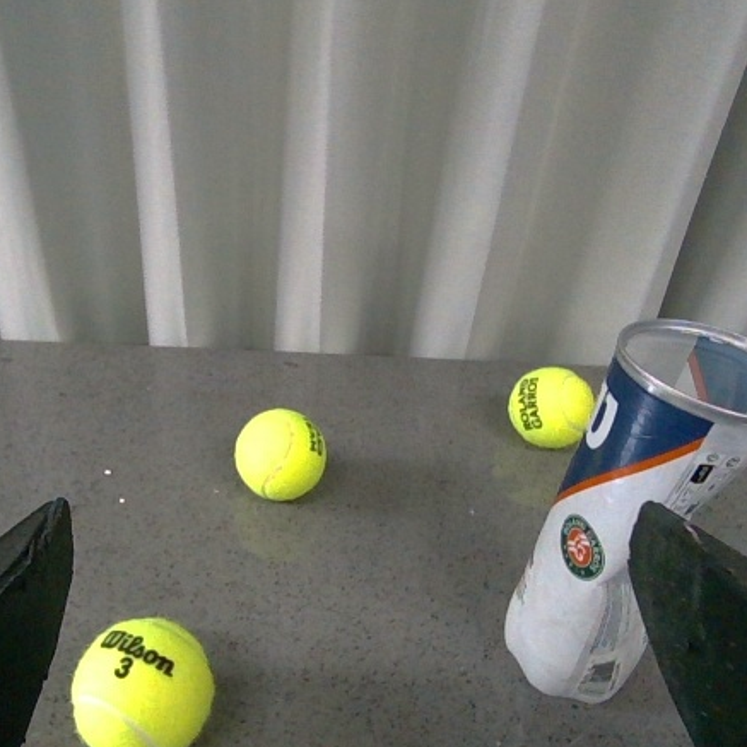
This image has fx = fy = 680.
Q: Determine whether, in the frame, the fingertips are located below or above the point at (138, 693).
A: above
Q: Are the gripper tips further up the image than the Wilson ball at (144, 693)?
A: yes
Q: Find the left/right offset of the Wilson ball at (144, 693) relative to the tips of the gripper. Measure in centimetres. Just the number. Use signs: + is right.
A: -7.2
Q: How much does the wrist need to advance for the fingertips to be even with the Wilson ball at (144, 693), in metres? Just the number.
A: 0.122
